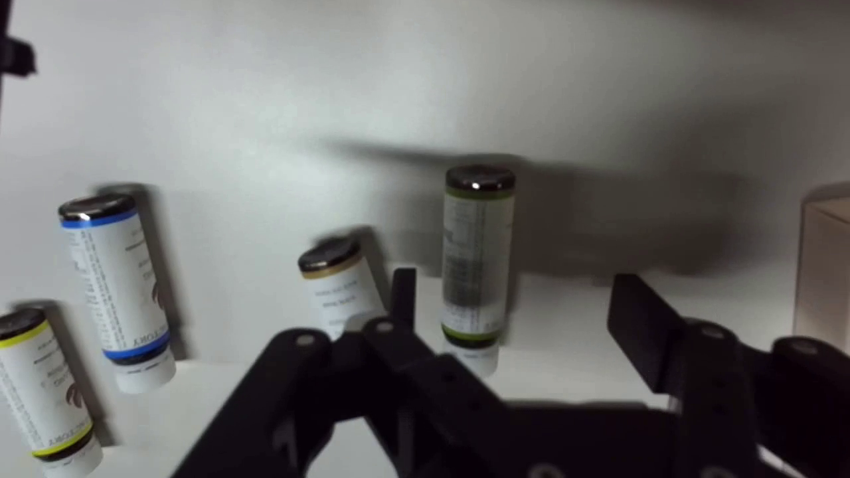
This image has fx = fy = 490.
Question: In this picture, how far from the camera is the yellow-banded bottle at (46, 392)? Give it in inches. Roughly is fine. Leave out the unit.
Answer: 8

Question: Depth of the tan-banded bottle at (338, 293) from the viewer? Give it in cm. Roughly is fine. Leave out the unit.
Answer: 18

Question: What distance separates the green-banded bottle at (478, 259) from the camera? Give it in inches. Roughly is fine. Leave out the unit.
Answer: 7

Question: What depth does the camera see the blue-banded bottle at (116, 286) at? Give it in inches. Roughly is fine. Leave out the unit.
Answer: 7

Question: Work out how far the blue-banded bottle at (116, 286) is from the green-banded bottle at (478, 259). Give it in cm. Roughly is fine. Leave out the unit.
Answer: 14

